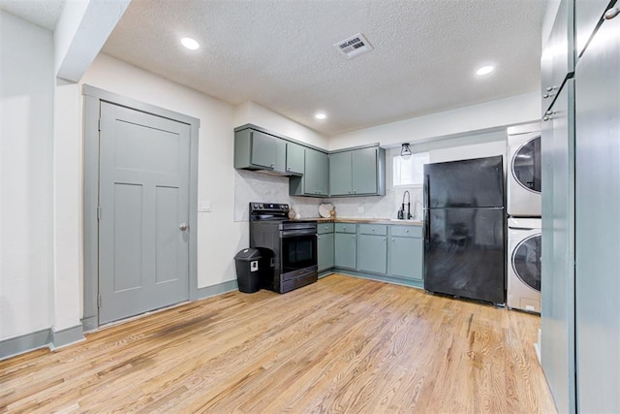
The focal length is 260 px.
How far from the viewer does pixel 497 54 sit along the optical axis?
2.35 metres

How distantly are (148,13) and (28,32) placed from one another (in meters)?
0.99

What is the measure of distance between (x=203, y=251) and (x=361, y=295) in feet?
6.76

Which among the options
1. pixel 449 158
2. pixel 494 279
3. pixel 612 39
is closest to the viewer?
pixel 612 39

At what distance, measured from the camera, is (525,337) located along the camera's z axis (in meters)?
2.19

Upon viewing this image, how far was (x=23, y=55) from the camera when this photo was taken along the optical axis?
6.43 feet

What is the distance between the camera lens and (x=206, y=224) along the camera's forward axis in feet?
10.4

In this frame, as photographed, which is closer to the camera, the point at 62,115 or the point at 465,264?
the point at 62,115

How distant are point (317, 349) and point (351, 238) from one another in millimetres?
2430

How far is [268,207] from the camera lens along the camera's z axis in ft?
12.8

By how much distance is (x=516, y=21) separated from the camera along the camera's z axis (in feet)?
6.38

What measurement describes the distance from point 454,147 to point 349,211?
2.02m

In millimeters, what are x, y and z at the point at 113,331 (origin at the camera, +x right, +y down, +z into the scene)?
(-1744, 1103, 2291)

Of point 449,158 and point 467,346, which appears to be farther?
point 449,158

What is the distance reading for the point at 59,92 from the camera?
2043mm

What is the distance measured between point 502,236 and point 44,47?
15.3 feet

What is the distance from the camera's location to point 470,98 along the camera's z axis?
127 inches

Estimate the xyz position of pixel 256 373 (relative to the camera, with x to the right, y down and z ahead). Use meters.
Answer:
(-0.36, 1.10, 1.70)

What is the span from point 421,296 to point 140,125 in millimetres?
3782

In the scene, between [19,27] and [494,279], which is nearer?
[19,27]

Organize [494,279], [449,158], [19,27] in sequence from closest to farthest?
1. [19,27]
2. [494,279]
3. [449,158]

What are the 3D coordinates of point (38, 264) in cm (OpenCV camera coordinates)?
(-213, 45, 202)

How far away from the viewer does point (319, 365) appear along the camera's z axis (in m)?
1.81
